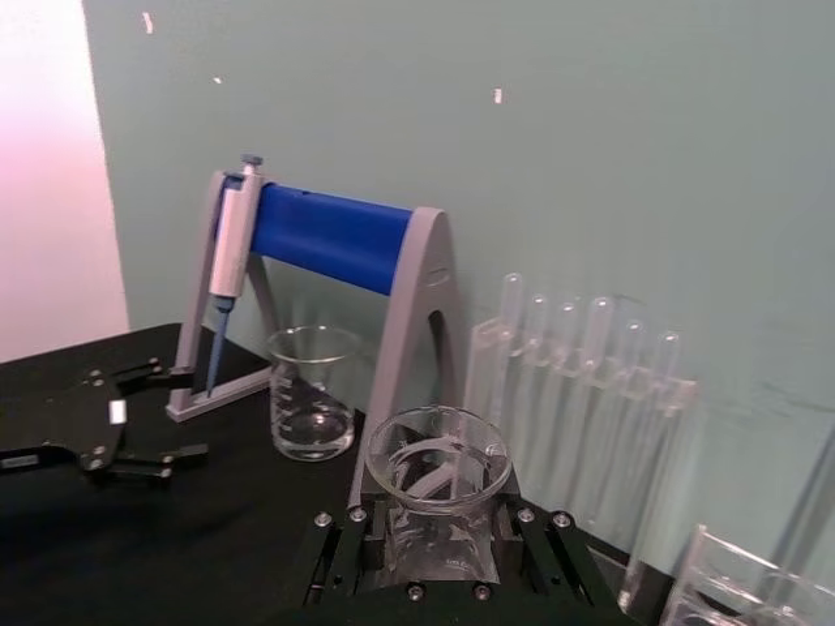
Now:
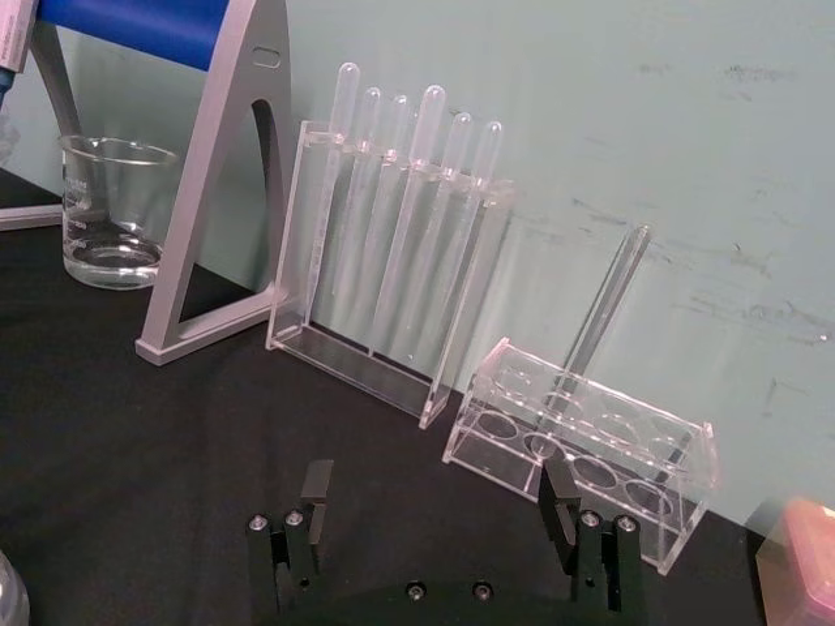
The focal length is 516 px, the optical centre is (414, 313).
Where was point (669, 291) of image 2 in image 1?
out of view
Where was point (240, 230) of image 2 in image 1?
[414, 394]
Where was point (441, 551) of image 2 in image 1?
out of view
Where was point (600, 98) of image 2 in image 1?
[786, 288]
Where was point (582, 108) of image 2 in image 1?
[764, 298]
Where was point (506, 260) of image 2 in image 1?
[691, 442]
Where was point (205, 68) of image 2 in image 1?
[387, 293]
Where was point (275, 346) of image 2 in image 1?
hidden
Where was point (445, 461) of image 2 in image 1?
out of view
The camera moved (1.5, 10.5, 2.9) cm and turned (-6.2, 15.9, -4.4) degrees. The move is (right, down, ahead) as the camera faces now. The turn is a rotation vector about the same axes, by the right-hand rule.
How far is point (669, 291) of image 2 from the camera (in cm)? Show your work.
Same point in image 1: out of view, so can't triangulate
Depth by eye ≈ 35.5 cm
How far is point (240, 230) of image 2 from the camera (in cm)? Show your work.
Same point in image 1: (414, 394)
Lens distortion: small
With the camera's turn undone = (414, 394) rotated by (6.2, -15.9, 4.4) degrees = (263, 333)
Disparity in y = 333 - 230 = 103 px
Pixels from centre = 333 - 313 = 20 px
Depth = (focal length · move down - pixels from centre · move ahead) / disparity = (516 · 10.5 - 20 · 2.9) / 103 = (5418 - 58) / 103 = 5360 / 103 = 52.0 cm
